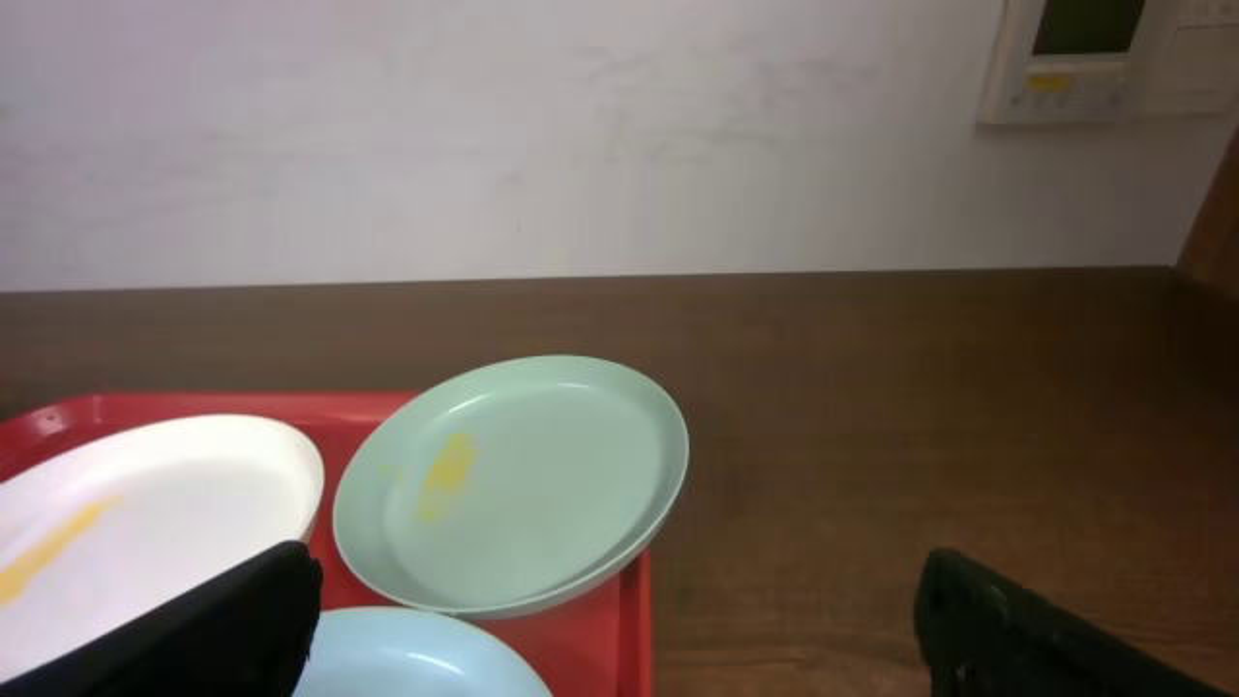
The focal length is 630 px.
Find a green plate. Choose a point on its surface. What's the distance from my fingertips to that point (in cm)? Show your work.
Where the fingertips would meet: at (612, 576), depth ≈ 9.5 cm
Green plate: at (510, 484), depth ≈ 34.8 cm
Forward = object depth - fingertip depth = 34.8 - 9.5 = 25.3 cm
Right of the fingertips ≈ -5.7 cm
Down from the fingertips ≈ 4.2 cm
Straight-line distance = sqrt(forward^2 + right^2 + down^2) = sqrt(25.3^2 + (-5.7)^2 + 4.2^2) = 26.3 cm
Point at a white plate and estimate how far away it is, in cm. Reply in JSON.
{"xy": [148, 510], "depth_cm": 34.6}
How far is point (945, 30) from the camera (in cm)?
53.2
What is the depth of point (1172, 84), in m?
0.547
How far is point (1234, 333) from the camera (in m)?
0.507
